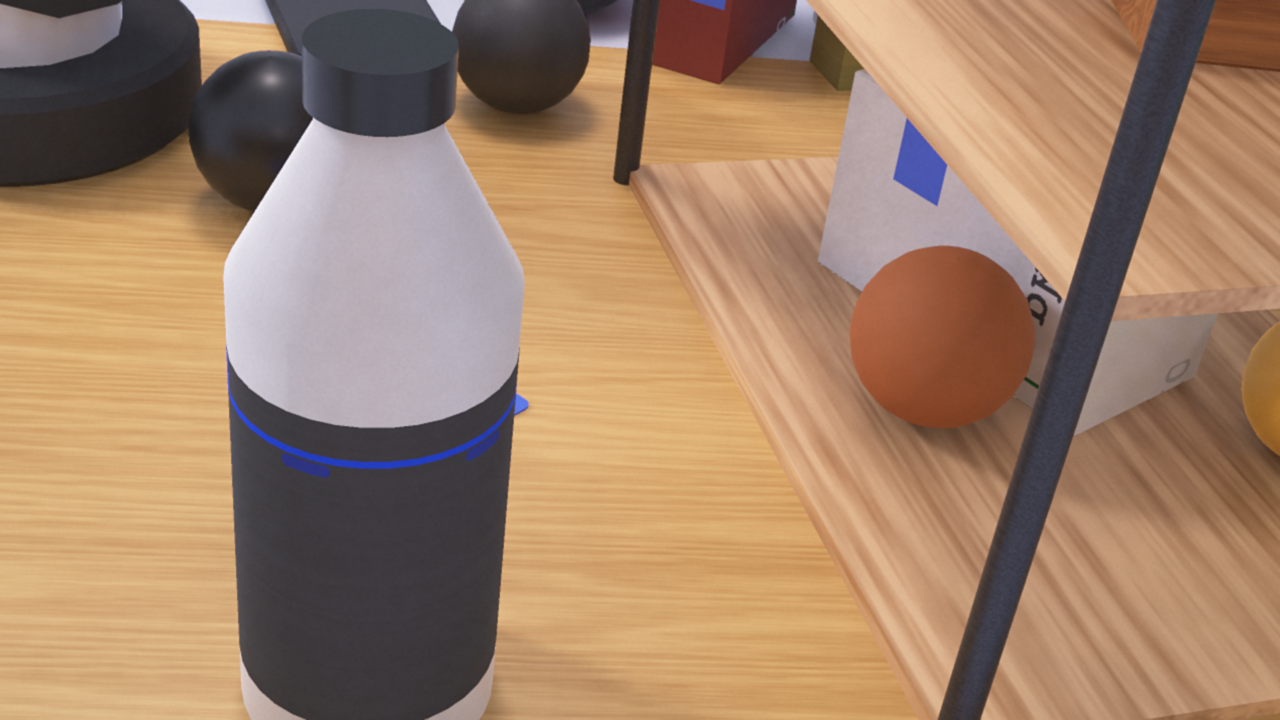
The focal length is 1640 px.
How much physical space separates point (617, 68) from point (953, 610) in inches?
13.86

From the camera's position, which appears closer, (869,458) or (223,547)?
(223,547)

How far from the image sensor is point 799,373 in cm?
53.8

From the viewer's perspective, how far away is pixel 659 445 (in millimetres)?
508

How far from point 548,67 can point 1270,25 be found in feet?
0.976

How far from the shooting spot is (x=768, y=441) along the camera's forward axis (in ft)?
1.691

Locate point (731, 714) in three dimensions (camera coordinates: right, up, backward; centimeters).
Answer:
(2.3, -9.1, -42.0)

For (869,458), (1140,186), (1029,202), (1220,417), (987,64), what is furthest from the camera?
(1220,417)

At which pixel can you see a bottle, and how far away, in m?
(371,394), 0.328 m

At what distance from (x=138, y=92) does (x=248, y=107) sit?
64 millimetres

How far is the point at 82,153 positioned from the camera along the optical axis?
0.591 metres

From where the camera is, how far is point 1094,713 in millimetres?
426

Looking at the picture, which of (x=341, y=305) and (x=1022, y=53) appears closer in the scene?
(x=341, y=305)

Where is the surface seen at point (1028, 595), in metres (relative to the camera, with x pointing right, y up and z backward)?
(0.109, -0.066, -0.461)

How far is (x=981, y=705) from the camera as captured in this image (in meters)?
0.395

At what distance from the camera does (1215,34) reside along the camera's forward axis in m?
0.433

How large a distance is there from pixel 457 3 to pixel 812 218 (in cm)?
24.1

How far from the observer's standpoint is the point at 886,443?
512 millimetres
